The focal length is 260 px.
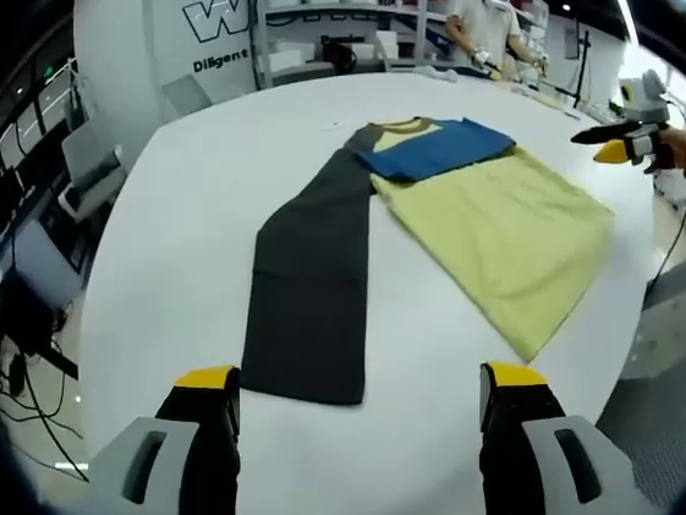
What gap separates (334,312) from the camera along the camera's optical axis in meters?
0.202

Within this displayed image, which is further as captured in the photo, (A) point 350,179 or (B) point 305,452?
(A) point 350,179

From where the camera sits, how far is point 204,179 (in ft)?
1.209

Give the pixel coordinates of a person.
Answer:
(486, 21)

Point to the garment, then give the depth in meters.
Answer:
(455, 211), 0.272 meters

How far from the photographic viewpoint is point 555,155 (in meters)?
0.399

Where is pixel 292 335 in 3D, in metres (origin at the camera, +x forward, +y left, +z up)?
(0.191, 0.039, -0.060)

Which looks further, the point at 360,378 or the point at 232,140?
the point at 232,140

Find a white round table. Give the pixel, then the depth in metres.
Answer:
(186, 204), 0.324 metres

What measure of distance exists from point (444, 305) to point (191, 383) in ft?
0.611

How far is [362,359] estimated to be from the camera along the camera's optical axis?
0.175 m

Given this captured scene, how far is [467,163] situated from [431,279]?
23.3 cm

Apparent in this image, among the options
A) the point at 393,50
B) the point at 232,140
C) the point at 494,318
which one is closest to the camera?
the point at 494,318

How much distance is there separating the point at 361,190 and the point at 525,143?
43.5cm

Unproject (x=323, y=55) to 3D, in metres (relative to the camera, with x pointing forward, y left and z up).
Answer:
(1.811, 0.215, 1.805)

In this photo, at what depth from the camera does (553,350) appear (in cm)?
15.5

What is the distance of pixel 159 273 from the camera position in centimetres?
24.1

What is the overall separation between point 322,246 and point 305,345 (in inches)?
3.93

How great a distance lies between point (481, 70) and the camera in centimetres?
105.0

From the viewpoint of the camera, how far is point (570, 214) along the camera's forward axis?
263mm
